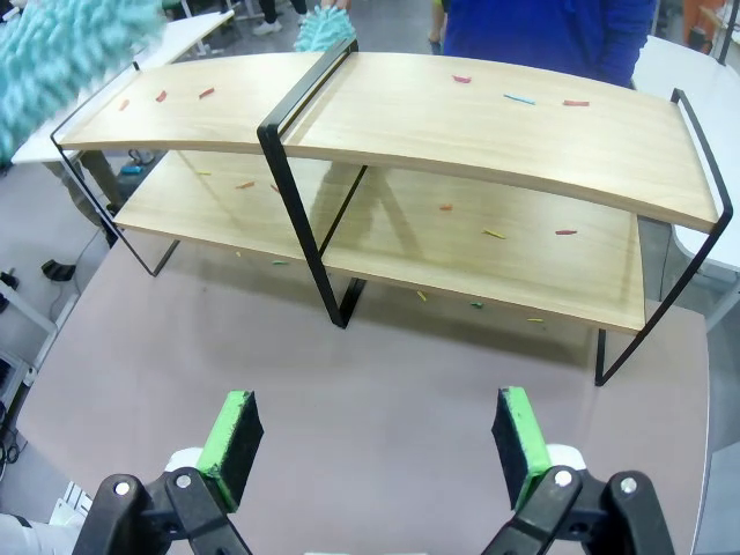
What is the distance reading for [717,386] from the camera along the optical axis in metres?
1.164

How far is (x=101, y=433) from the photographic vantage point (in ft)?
1.911

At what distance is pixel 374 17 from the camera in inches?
131.48

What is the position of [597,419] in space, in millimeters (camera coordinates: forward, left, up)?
(503, -315, -185)

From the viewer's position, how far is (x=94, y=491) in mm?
522

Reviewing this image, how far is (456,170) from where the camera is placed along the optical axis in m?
0.323

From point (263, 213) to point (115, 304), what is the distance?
0.415 meters

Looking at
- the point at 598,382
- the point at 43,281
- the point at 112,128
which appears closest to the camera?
the point at 112,128

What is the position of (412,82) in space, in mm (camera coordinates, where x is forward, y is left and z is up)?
(393, -43, 208)

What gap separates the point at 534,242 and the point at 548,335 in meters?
0.174

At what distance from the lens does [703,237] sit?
598 millimetres

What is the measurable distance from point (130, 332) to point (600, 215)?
80.1 cm

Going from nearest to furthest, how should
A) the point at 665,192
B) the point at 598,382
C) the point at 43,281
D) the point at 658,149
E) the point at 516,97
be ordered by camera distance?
the point at 665,192
the point at 658,149
the point at 516,97
the point at 598,382
the point at 43,281

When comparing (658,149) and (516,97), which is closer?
(658,149)

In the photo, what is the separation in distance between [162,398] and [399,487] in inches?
15.79

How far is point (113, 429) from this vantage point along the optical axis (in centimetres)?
58.4

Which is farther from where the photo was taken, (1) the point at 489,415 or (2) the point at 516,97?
(1) the point at 489,415

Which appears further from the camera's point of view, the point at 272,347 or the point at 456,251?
the point at 272,347

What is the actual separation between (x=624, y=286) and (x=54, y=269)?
2.938 m

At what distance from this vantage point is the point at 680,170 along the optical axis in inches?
11.44

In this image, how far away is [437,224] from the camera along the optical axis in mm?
519

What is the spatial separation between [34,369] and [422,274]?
231.6 cm

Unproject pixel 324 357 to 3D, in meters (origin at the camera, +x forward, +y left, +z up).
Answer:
(0.615, 0.069, -0.107)
